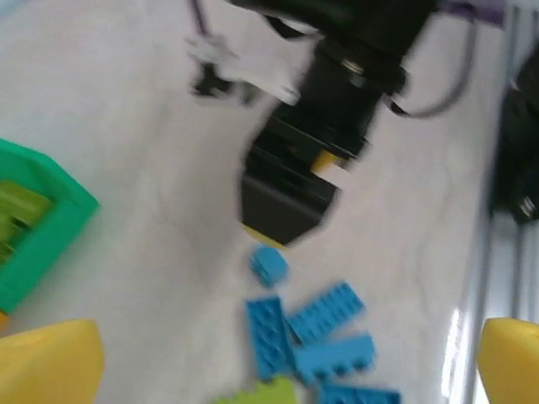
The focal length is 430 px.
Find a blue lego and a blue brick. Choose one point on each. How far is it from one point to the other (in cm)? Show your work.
Blue lego: at (339, 304), depth ≈ 37.4 cm
Blue brick: at (266, 317), depth ≈ 36.6 cm
Offset in the image plane ≈ 6.4 cm
Depth offset = 37.4 - 36.6 = 0.8 cm
Straight-line distance = √(offset in the image plane² + depth offset²) = √(6.4² + 0.8²) = 6.4 cm
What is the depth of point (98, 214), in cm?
44.3
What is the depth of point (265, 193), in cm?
26.1
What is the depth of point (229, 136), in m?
0.511
